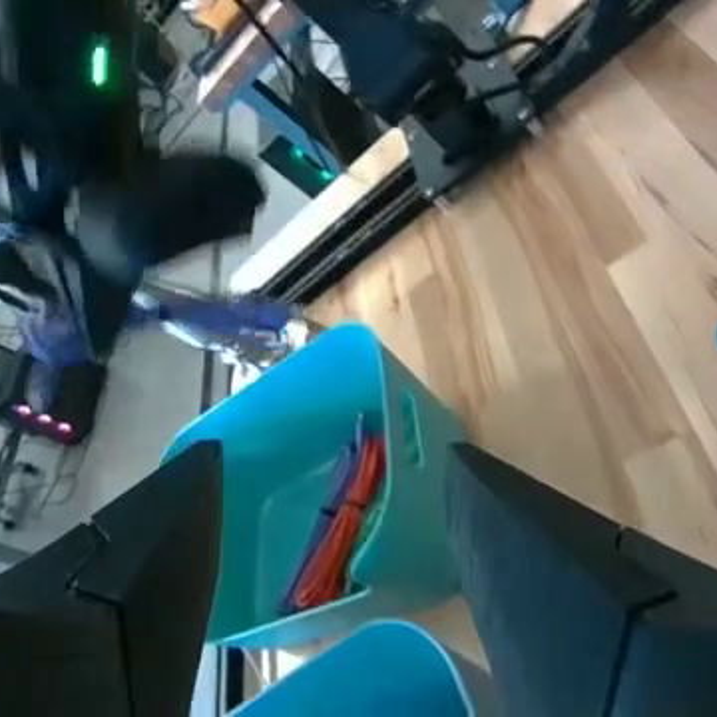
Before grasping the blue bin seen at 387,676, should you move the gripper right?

yes

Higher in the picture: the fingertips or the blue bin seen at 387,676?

the fingertips

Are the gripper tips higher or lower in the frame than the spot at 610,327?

lower

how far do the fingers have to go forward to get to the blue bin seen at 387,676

17.9 centimetres

